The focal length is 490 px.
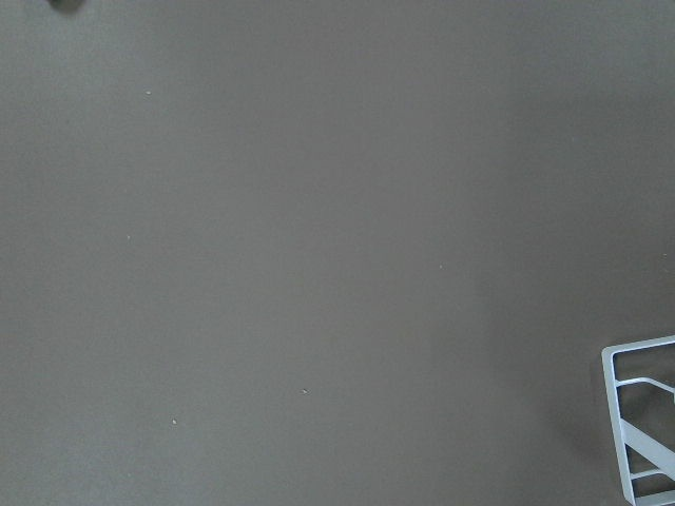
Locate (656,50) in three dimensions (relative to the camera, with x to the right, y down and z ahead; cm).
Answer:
(25.7, -16.6, 39.3)

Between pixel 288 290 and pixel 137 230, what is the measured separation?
0.131 meters

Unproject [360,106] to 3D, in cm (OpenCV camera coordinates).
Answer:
(1.8, -12.0, 39.5)

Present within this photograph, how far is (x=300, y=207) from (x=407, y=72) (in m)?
0.138

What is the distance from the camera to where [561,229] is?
1.307 feet

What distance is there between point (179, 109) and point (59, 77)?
0.327 feet

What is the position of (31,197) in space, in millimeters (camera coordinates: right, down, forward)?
(-248, -47, 396)

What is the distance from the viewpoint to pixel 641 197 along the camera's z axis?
0.398 m

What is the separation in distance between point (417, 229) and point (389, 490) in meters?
0.218

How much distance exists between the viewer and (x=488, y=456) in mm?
406

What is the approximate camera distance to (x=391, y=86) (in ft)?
1.293

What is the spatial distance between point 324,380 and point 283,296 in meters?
0.077

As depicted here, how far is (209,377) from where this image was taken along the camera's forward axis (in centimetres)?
40.2

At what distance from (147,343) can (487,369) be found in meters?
0.279

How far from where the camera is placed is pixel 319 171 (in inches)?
15.59

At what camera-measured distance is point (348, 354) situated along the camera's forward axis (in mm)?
402

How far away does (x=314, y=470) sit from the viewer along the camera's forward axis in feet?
1.331

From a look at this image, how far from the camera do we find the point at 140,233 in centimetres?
39.7
